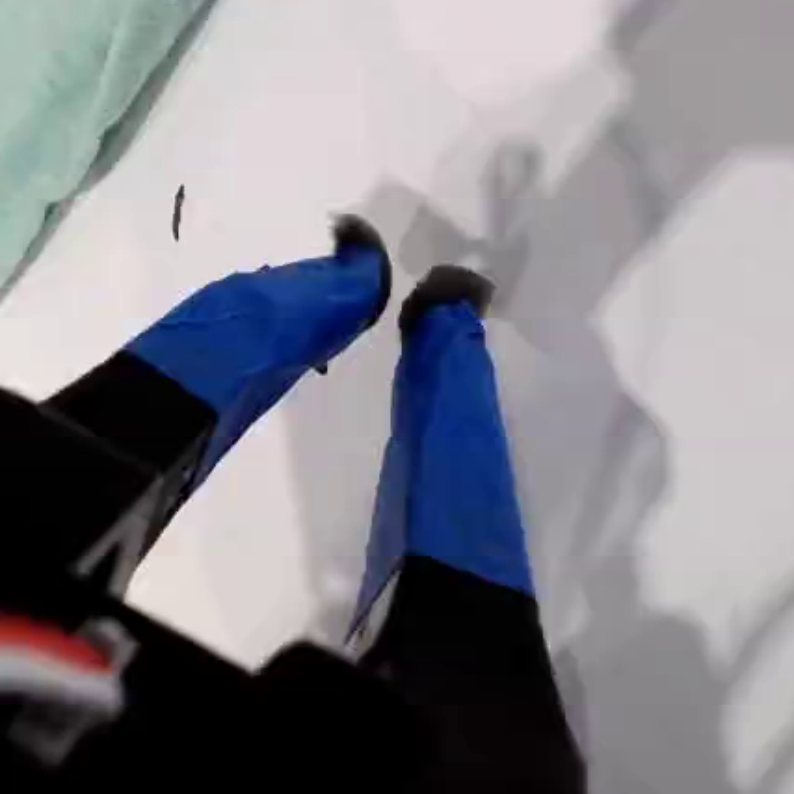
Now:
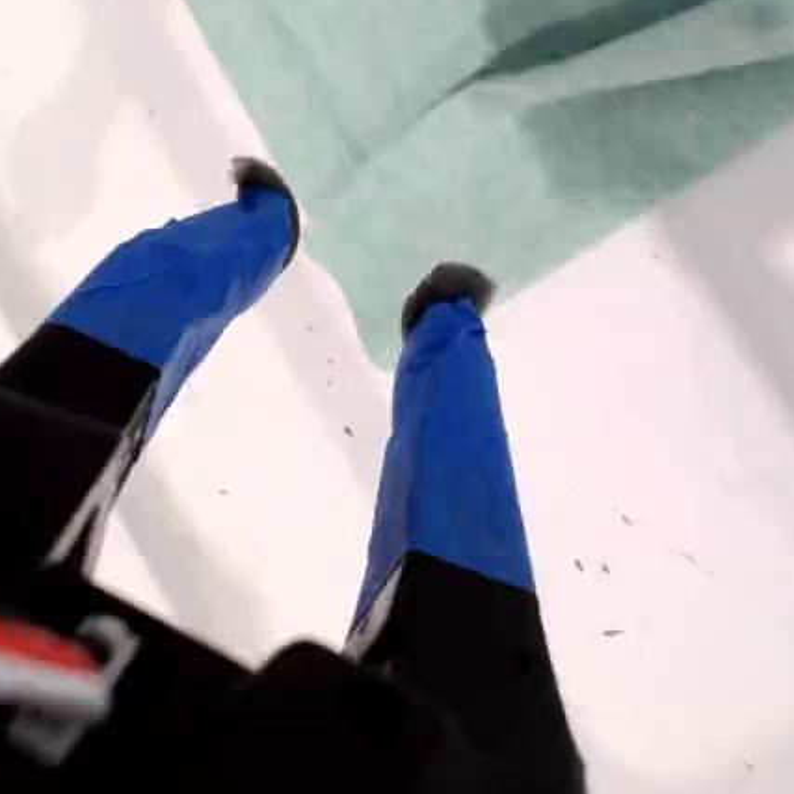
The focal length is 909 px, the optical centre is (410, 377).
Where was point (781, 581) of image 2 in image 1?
[177, 567]
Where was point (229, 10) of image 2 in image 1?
out of view
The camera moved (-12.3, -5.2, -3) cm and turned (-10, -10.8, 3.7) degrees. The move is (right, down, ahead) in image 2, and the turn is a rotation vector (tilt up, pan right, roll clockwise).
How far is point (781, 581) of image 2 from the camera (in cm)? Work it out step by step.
In image 1: (177, 567)
Lens distortion: small
Corrected for the turn = (177, 567) rotated by (10, 10.8, -3.7) degrees = (363, 411)
Shift in x = 363 − 781 = -418 px
Pixels from centre = 363 − 410 = -47 px
Depth = (focal length × move right − pixels from centre × move ahead) ÷ shift = (909 × (-12.3) − (-47) × (-3)) ÷ (-418) = (-11180.7 − 141) ÷ (-418) = -11321.7 ÷ (-418) = 27.1 cm
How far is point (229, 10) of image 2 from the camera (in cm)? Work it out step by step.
In image 1: out of view, so can't triangulate
Depth ≈ 31.9 cm
